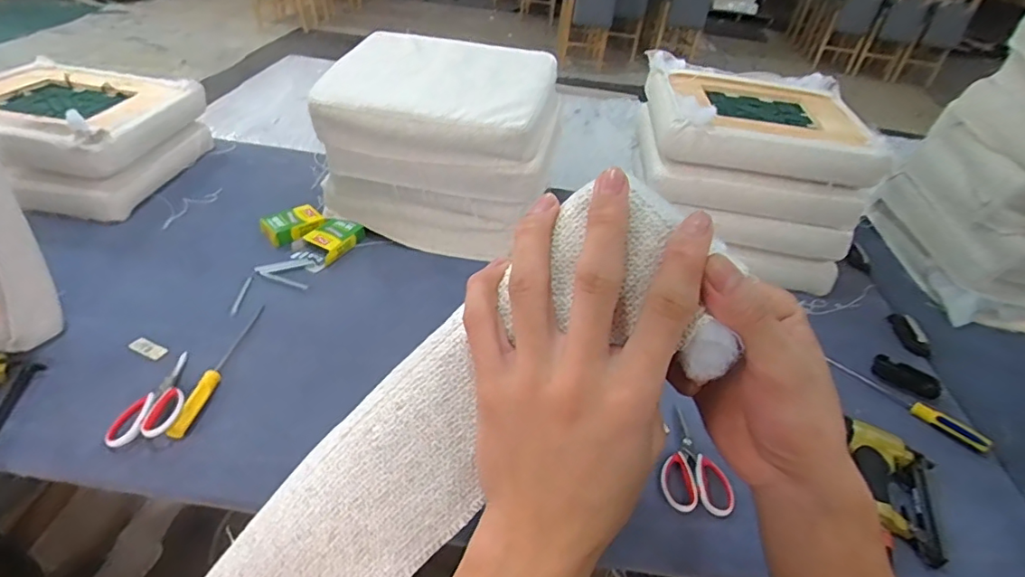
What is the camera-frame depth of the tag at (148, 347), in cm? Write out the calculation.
Edges: (132, 341), (164, 356)
Physical size parallel to the image plane ≈ 5.9 cm
Size in the image = √((164 - 132)² + (356 - 341)²) = 35 px
Focal length ≈ 530 px
Distance from the camera = focal length × physical size / size in the image = 530 × 5.9 / 35 = 89.3 cm
